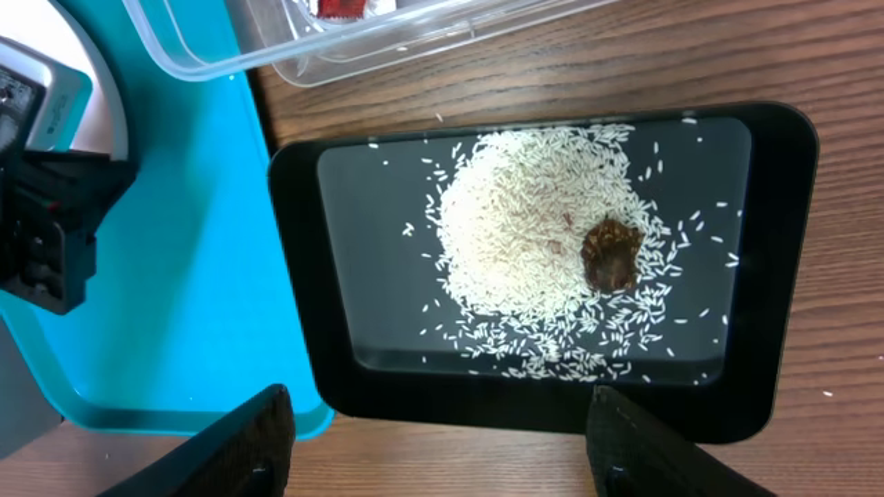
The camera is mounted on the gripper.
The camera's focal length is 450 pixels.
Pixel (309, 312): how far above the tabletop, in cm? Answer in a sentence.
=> It's 3.2 cm up.
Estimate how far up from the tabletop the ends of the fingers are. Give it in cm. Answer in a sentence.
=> The drop is 19.0 cm.
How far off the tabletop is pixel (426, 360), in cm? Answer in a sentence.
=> It's 0.0 cm up.
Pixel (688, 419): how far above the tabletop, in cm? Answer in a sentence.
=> It's 1.9 cm up.
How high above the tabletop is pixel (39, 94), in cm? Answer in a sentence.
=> Its height is 9.6 cm.
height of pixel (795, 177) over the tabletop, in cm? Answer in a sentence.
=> Its height is 3.4 cm.
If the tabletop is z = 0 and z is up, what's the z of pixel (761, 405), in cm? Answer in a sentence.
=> It's 3.6 cm up.
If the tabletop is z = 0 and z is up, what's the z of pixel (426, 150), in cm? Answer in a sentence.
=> Its height is 0.0 cm.
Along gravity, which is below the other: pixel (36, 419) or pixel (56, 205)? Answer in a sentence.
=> Pixel (36, 419) is lower.
